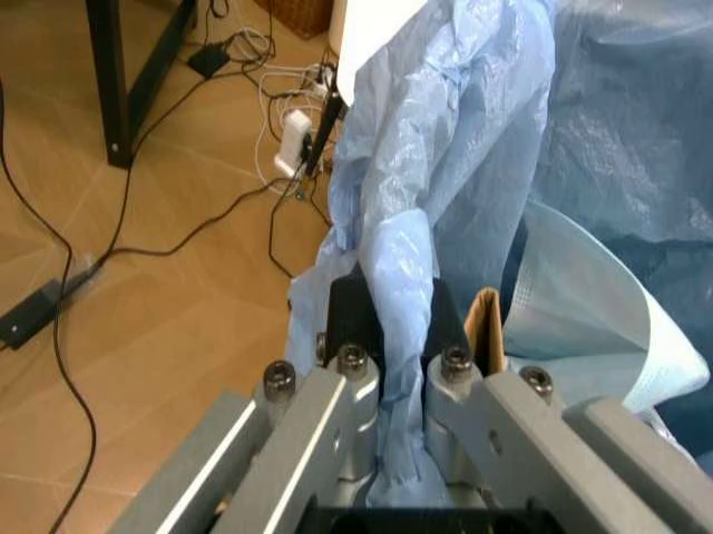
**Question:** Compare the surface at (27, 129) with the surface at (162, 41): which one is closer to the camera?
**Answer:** Pretty sure it's the surface at (27, 129).

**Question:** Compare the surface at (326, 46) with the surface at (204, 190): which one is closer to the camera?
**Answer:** Pretty sure it's the surface at (204, 190).

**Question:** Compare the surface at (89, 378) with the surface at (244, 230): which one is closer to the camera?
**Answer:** Pretty sure it's the surface at (89, 378).

